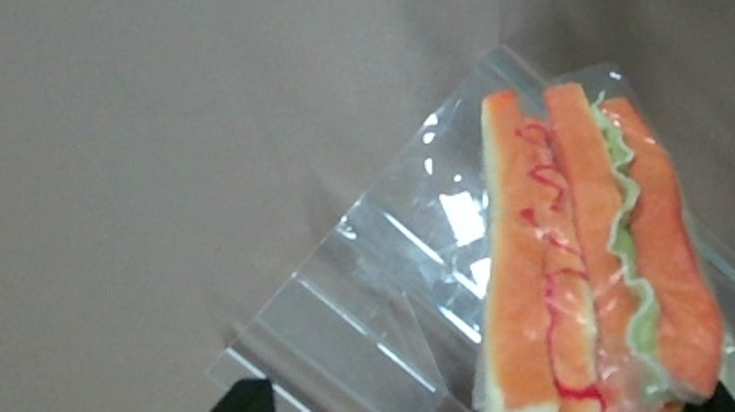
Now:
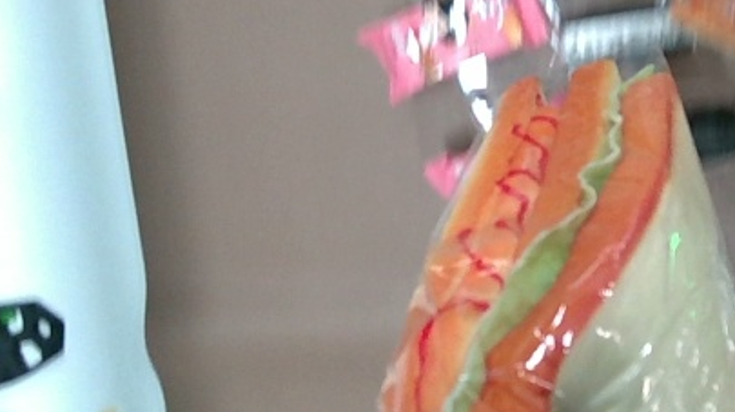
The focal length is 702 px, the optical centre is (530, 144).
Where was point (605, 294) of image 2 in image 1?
moved
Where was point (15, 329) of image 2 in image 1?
out of view
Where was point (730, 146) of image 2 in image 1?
out of view
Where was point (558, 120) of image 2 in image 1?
moved
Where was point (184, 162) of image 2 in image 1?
out of view
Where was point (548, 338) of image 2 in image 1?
moved
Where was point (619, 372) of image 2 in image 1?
moved
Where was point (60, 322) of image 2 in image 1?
out of view
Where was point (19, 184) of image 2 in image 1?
out of view
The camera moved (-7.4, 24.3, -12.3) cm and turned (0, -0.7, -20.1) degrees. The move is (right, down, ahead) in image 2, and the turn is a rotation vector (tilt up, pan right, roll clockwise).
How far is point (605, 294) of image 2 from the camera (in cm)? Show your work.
Match in image 1: it moved, so can't triangulate
Depth by eye ≈ 11.5 cm
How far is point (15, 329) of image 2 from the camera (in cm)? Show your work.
Match in image 1: out of view, so can't triangulate
Depth by eye ≈ 61.3 cm
